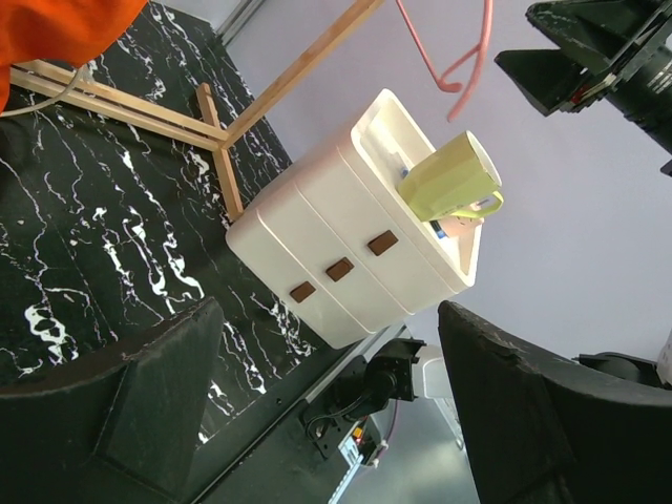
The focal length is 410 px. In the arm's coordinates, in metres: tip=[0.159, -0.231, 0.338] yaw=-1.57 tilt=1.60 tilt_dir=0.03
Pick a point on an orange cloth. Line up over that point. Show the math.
Orange cloth: at (66, 30)
Going straight down, the gripper lands at: (23, 477)
Gap right in the picture ≈ -0.144 m (as if seen from straight overhead; perspective puts the point's pixel right of the landing spot)
Gap up in the picture ≈ 0.219 m
Picture right, in the arm's axes = (cos(yaw), sin(yaw)) = (cos(-1.57), sin(-1.57)) = (0.001, -1.000)
Picture up, in the arm's axes = (-sin(yaw), cos(yaw)) = (1.000, 0.001)
Move = gap right × picture right + gap up × picture up = -0.144 × (0.001, -1.000) + 0.219 × (1.000, 0.001) = (0.219, 0.144) m
Target = tip + move = (0.159, -0.231) + (0.219, 0.144) = (0.378, -0.087) m
Length of the move = √(0.219² + 0.144²) = 0.262 m
Lined up before the move (within 0.02 m)? 0.262 ≥ 0.02, so no
